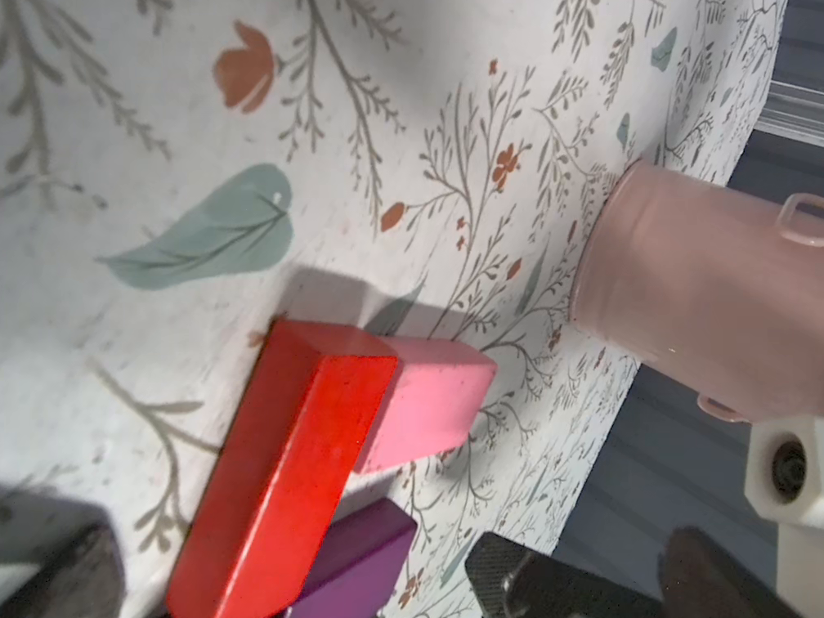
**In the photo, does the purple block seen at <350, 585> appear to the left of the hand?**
Yes

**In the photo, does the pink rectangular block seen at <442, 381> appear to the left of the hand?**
No

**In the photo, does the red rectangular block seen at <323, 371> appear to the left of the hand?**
Yes

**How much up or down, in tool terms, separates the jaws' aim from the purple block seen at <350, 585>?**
Down: 2.2 in

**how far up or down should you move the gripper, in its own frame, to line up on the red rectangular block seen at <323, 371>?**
Up: 0.9 in

